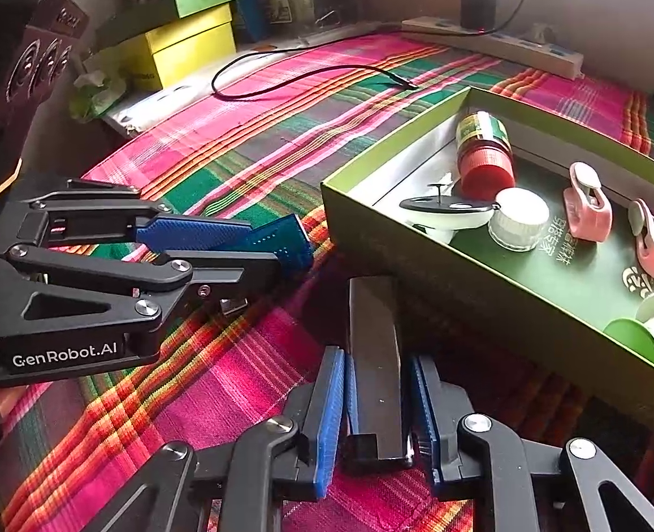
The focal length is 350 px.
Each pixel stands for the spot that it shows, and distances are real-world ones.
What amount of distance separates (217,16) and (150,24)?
0.346 ft

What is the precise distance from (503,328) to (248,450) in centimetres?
9.5

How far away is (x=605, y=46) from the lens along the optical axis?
290mm

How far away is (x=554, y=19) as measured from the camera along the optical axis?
32.3 centimetres

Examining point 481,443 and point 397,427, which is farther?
point 397,427

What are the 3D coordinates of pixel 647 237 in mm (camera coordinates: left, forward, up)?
(-164, 122, 16)

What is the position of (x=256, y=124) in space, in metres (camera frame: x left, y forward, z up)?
(0.062, 0.276, 0.120)

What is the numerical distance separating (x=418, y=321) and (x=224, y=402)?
3.33 inches

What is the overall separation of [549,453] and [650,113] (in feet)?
1.437

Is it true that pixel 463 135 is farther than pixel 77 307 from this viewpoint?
Yes

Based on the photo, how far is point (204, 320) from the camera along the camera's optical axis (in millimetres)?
154

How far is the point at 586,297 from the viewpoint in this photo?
12.5cm

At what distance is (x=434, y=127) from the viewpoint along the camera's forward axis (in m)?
0.190

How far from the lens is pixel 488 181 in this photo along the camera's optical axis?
0.500ft

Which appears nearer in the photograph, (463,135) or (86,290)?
(86,290)

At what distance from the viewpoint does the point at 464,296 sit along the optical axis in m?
0.118

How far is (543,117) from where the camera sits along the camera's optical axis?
174mm
